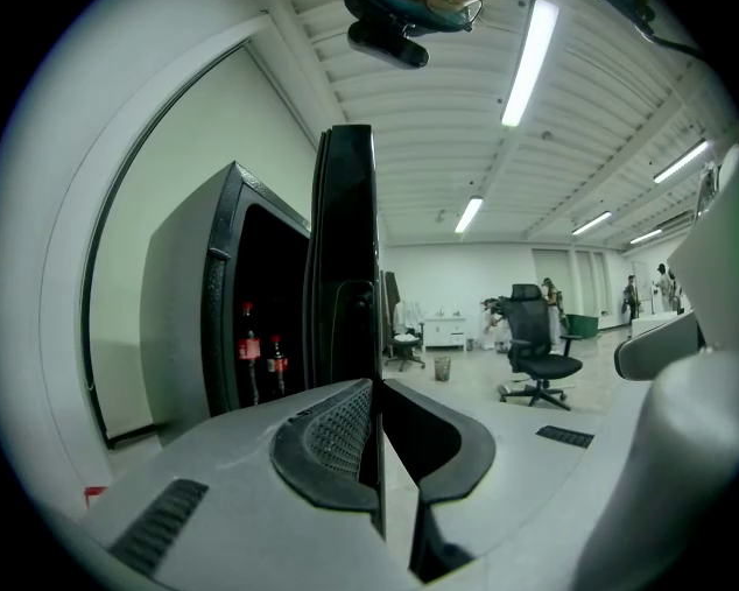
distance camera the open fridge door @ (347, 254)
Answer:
About 0.12 m
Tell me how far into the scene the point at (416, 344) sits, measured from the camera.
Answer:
About 2.85 m
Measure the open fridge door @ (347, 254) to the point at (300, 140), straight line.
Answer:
About 1.89 m
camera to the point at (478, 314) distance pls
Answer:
About 3.88 m
